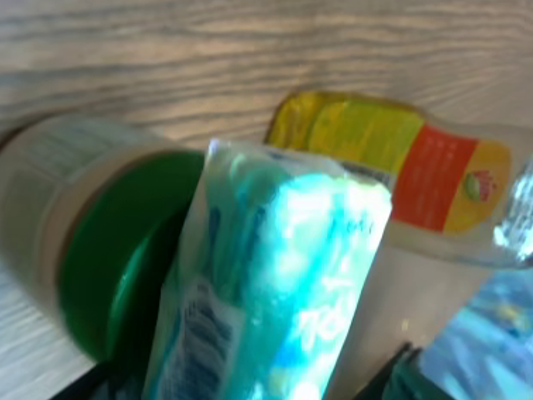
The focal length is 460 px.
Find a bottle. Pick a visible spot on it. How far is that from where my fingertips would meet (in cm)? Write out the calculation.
Where the fingertips would meet: pixel (250, 383), depth ≈ 9.5 cm
Bottle: pixel (494, 206), depth ≈ 17.2 cm
Ahead = object depth − fingertip depth = 17.2 − 9.5 = 7.7 cm
Right of the fingertips ≈ 9.1 cm
Down from the fingertips ≈ -3.9 cm
Distance = √(ahead² + right² + down²) = √(7.7² + 9.1² + (-3.9)²) = 12.5 cm
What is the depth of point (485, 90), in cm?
45.7
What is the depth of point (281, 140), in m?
0.24
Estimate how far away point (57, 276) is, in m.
0.11
